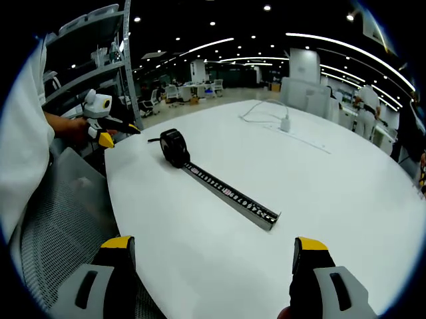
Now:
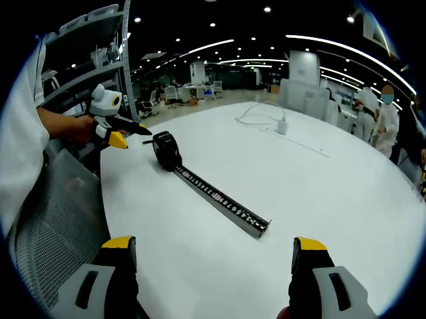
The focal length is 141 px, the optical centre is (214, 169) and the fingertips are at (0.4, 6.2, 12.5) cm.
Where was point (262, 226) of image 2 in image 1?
[272, 218]
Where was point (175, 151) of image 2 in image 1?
[183, 148]
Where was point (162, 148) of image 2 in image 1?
[170, 145]
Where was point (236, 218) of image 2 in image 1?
[247, 211]
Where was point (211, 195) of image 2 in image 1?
[221, 190]
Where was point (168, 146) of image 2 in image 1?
[177, 143]
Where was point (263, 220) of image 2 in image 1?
[273, 213]
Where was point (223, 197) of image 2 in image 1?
[234, 191]
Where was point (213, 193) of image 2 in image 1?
[223, 188]
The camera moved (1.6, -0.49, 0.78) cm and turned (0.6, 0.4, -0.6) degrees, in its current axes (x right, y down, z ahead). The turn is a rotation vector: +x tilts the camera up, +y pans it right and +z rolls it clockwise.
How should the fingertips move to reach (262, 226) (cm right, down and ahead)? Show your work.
Match in image 1: (272, 218)
Lens distortion: small
Without the rotation = (272, 218) rotated by (-0.6, -0.4, 0.6) degrees = (271, 220)
Disparity in x = 271 − 262 = 9 px, too small to triangulate
Depth ≈ 18.7 cm
Right of the camera ≈ 7.0 cm
Down from the camera ≈ 8.4 cm
From the fingertips = (right, down, depth) − fingertips = (7.0, 8.4, 18.7) − (0.4, 6.2, 12.5) = (6.6, 2.2, 6.2) cm
Between the fingers? no
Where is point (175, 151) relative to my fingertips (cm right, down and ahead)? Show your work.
Match in image 1: (183, 148)
Lens distortion: small
Without the rotation = (183, 148) rotated by (-0.6, -0.4, 0.6) degrees = (182, 149)
Disparity in x = 182 − 175 = 7 px, too small to triangulate
Depth ≈ 31.5 cm
Right of the camera ≈ -9.1 cm
Down from the camera ≈ -4.1 cm
From the fingertips = (right, down, depth) − fingertips = (-9.1, -4.1, 31.5) − (0.4, 6.2, 12.5) = (-9.5, -10.3, 19.0) cm
Between the fingers? no
